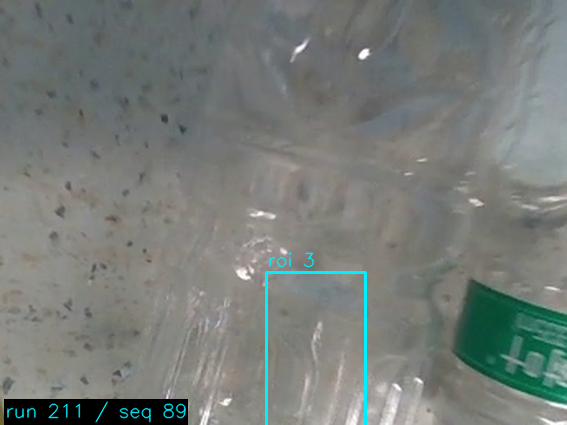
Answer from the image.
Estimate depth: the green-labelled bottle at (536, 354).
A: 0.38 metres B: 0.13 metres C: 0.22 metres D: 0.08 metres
B
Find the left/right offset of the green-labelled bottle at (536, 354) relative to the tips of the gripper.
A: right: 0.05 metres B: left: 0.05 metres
A
